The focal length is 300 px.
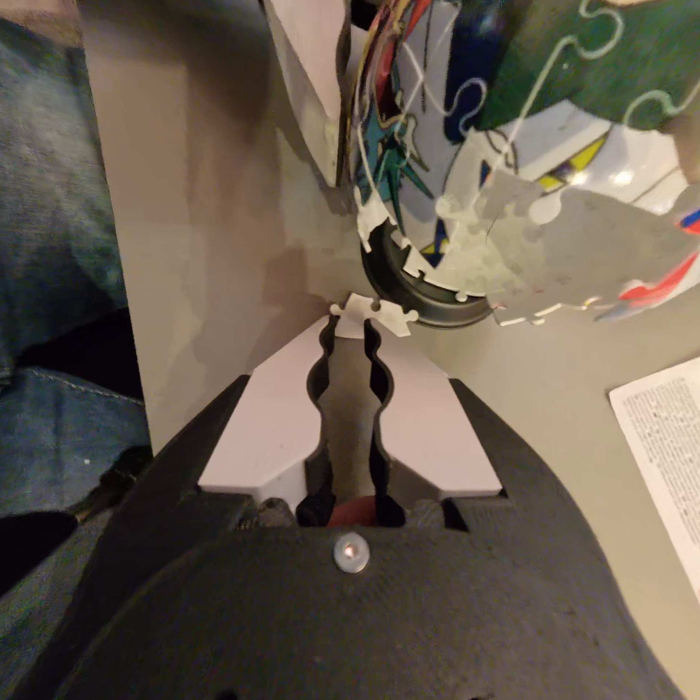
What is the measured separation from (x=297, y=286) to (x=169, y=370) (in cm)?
7.3

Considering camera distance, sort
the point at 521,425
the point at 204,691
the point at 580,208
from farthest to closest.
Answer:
the point at 521,425, the point at 580,208, the point at 204,691

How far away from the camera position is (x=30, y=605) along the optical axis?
0.489ft

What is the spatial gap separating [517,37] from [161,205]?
0.537ft

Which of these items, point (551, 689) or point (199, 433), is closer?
point (551, 689)

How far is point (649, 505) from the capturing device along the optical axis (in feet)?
0.52

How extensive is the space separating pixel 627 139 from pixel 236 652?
10.1 cm

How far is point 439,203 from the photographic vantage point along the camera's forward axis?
0.231ft

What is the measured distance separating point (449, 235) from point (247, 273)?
111mm

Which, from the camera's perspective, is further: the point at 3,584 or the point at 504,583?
the point at 3,584

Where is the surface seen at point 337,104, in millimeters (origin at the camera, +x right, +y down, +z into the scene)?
(-4, -77, 93)

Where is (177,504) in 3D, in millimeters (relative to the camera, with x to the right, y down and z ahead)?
(-35, 31, 60)

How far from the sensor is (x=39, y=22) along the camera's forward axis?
0.92m

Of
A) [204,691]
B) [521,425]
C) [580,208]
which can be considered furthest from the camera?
[521,425]

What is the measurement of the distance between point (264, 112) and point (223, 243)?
8.8 cm

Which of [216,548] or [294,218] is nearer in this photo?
[216,548]

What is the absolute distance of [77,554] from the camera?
16.1 cm

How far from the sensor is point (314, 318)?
15.3 centimetres

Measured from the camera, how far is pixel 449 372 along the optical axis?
6.25 inches

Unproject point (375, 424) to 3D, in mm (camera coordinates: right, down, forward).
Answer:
(7, 20, 79)

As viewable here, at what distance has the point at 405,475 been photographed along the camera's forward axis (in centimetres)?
6.8

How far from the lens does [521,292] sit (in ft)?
0.27

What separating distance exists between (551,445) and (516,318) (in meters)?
0.09
